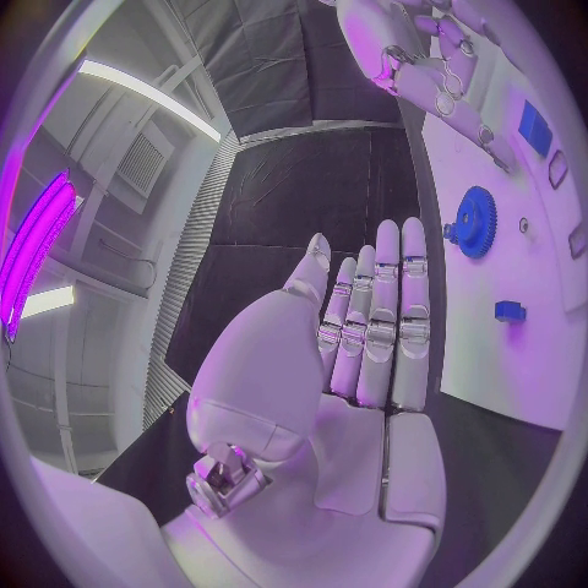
Distance from camera to the spot at [349, 244]: does it exceed 100 centimetres? True or false?
false
How much distance separates the camera from the spot at [282, 203]?
approx. 88.6 centimetres
What is the distance between the camera and the spot at [431, 192]?
approx. 22.2 centimetres
distance the spot at [398, 194] and the spot at [282, 203]
approx. 62.5 centimetres
Given the spot at [276, 131] and the spot at [221, 290], return the one farther from the camera.
the spot at [276, 131]
